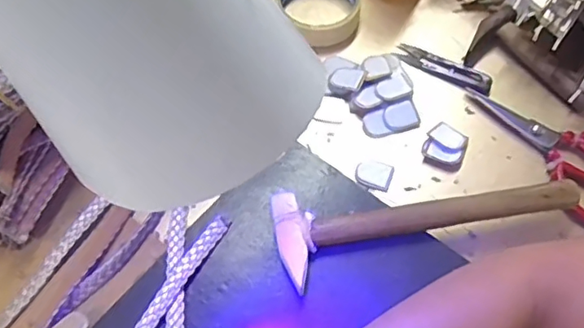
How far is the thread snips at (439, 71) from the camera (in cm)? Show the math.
Endpoints: (397, 48), (492, 84)
Actual size ≈ 10.0 cm
Apparent size = √((492 − 397)² + (84 − 48)²) = 102 px
Focal length ≈ 560 px
Distance = focal length × actual size / apparent size = 560 × 10.0 / 102 = 54.9 cm
